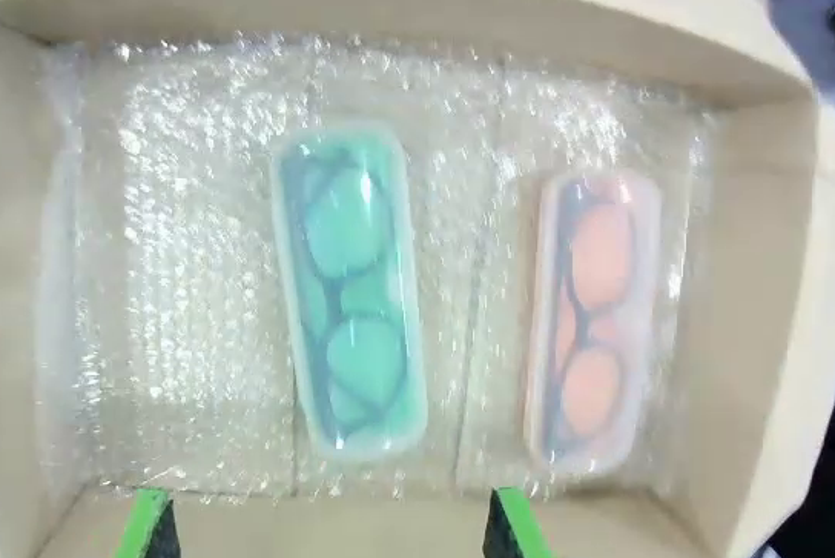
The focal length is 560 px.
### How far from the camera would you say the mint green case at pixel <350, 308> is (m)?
0.257 m.

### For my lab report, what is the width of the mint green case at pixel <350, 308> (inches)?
2.5 in.

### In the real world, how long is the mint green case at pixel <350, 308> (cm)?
16.9 cm.

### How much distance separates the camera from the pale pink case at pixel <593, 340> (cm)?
26.7 cm.

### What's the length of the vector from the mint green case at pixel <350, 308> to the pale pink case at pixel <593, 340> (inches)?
4.9 in.

